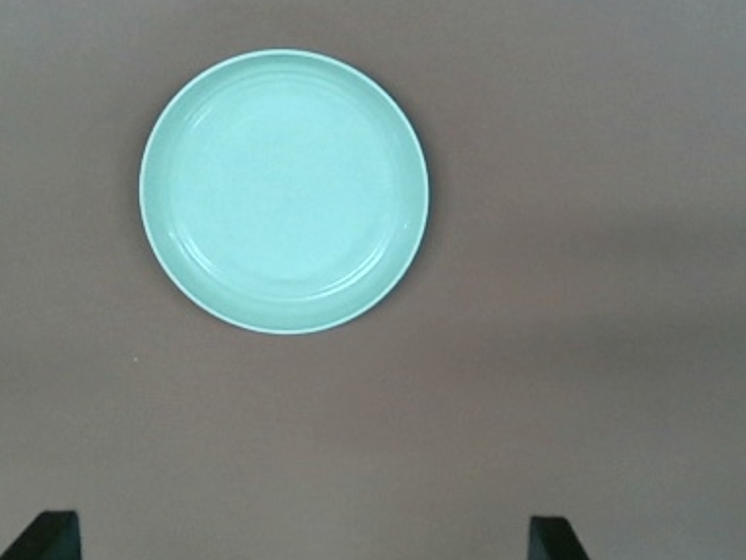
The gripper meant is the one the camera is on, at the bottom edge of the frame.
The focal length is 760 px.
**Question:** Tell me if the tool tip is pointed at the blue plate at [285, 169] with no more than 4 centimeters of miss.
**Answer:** no

